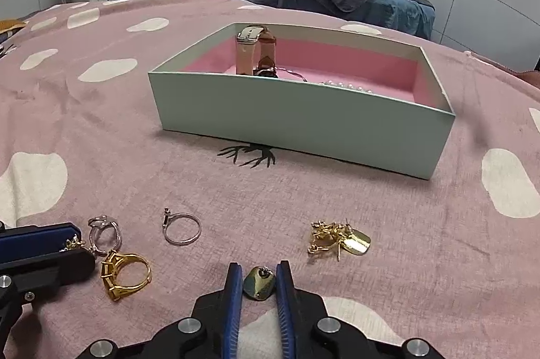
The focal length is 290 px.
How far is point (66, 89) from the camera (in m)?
0.244
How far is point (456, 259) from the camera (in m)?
0.121
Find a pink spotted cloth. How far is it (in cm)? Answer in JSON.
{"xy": [427, 238], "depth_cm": 13.3}
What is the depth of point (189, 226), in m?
0.144
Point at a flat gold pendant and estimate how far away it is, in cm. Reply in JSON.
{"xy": [259, 284], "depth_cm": 11.7}
